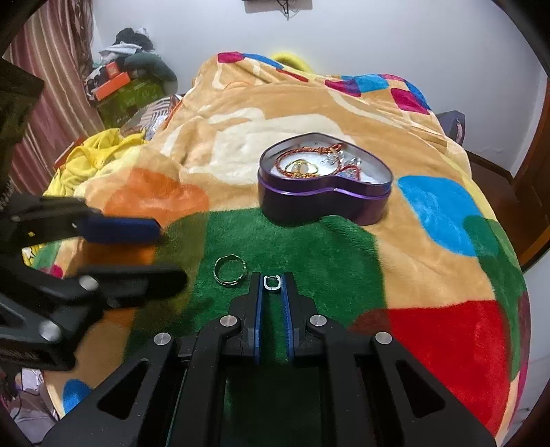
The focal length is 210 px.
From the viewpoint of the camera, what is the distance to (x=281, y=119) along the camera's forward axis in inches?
10.12

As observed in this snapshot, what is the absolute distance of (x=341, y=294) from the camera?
0.111 metres

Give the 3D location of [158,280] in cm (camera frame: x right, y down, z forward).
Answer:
(-4.9, 2.4, 8.5)

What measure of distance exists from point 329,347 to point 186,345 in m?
0.052

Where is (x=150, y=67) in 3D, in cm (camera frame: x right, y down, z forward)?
(-87.2, -119.4, 105.9)

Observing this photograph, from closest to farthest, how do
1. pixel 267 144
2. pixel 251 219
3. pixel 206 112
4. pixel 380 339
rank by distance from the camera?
1. pixel 380 339
2. pixel 251 219
3. pixel 267 144
4. pixel 206 112

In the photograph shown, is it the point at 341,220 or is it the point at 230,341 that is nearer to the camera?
the point at 230,341

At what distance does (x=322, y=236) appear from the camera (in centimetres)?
13.8

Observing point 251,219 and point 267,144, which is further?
point 267,144

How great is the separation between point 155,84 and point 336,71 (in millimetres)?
1367

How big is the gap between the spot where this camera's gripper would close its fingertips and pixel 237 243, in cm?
3.7

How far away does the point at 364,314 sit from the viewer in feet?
0.331

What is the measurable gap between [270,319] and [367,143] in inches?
8.37

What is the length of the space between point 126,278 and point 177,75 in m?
1.841

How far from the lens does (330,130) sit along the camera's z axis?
23.8cm

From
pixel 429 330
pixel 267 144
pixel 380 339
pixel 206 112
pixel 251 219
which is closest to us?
pixel 380 339

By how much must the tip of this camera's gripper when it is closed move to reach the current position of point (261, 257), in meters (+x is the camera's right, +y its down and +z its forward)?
(-0.005, -0.018, 0.005)

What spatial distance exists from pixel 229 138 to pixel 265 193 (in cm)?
14.4

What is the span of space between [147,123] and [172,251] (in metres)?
1.013

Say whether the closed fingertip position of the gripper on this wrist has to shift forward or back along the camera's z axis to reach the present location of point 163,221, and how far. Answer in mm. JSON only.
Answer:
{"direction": "forward", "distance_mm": 19}

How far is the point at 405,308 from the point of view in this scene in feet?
0.314

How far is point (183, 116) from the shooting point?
0.476 meters

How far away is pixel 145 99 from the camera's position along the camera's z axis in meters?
1.216

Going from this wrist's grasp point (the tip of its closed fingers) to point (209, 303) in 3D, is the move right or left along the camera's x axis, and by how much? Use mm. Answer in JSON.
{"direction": "left", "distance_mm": 35}

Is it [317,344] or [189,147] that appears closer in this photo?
[317,344]

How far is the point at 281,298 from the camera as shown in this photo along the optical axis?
0.113m

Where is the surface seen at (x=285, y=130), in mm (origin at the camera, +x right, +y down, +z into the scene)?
(22, -121, 247)
